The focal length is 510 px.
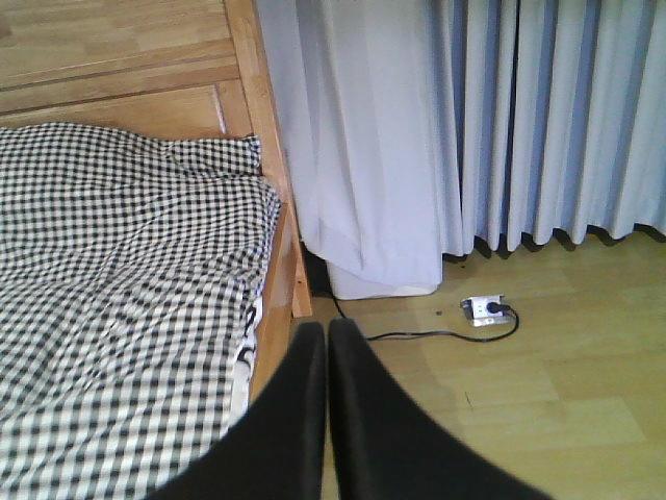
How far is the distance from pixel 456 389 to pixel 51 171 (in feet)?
3.523

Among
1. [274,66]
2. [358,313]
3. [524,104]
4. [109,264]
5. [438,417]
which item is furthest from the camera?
[358,313]

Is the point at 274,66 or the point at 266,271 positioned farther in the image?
the point at 274,66

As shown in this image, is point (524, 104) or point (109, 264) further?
point (524, 104)

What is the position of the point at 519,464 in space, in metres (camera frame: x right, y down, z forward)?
(0.414, 0.497, 1.096)

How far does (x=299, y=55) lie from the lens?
134.9cm

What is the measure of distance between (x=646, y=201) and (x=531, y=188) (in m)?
0.373

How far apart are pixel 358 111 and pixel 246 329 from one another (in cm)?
74.7

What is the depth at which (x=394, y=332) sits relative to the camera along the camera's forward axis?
58.41 inches

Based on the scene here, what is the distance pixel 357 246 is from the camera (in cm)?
147.3

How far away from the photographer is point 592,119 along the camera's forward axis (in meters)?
1.483

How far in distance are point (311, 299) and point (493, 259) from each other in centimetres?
61.7

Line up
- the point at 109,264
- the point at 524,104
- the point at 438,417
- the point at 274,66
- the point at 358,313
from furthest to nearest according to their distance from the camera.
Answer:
the point at 358,313 > the point at 524,104 > the point at 274,66 > the point at 438,417 > the point at 109,264

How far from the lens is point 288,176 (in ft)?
4.589

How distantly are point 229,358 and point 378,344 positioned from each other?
0.807m

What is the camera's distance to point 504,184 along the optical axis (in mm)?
1604

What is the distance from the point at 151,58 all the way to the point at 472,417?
1.129 m

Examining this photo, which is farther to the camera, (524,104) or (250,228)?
(524,104)

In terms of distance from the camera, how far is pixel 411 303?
62.20 inches

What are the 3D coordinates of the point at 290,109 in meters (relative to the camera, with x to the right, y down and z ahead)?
(-0.085, -0.317, 1.391)

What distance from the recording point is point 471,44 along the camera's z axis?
4.522 ft

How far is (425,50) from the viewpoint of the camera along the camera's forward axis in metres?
1.325

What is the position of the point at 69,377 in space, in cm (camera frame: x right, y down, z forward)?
(-32.5, 19.3, 66.8)
